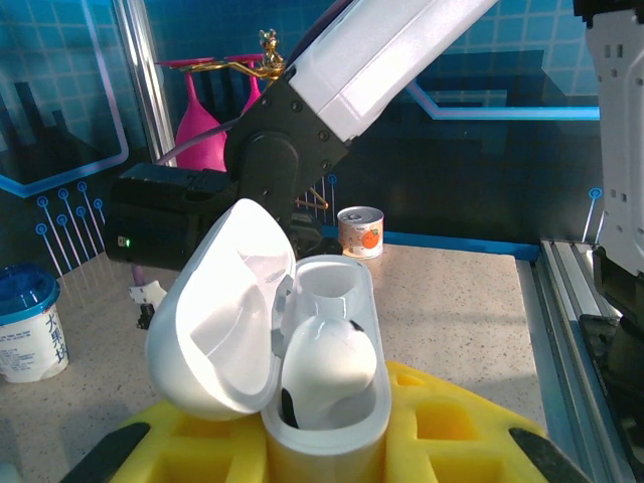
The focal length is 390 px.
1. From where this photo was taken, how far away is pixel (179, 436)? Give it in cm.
Somewhere near 6.6 cm.
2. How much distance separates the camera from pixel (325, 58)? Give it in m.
Looks like 0.212 m.
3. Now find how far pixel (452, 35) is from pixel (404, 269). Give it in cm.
They're about 41.6 cm apart.
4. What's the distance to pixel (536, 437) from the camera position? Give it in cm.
Approximately 6.4 cm.
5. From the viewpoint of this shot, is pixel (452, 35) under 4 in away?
No.
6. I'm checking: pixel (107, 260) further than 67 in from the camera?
No.
